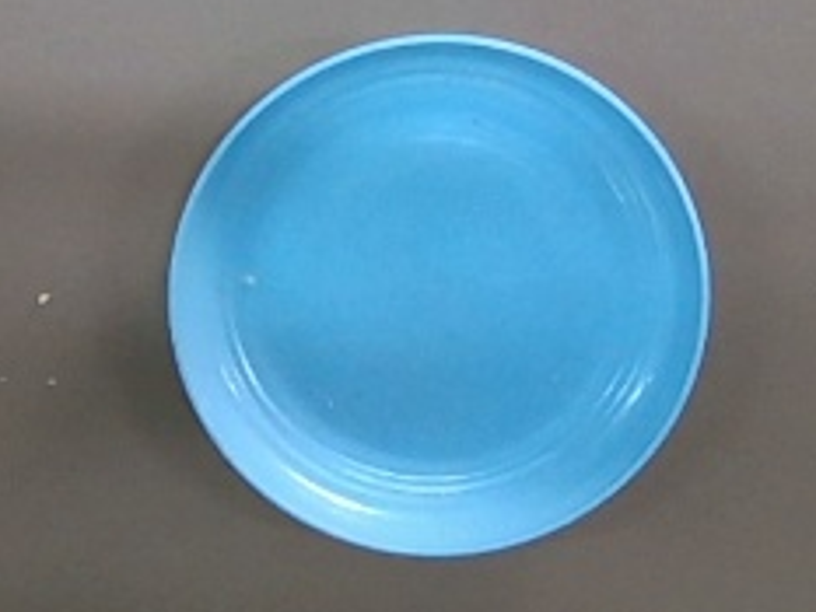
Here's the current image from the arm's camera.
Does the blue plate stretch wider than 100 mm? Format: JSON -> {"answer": true}
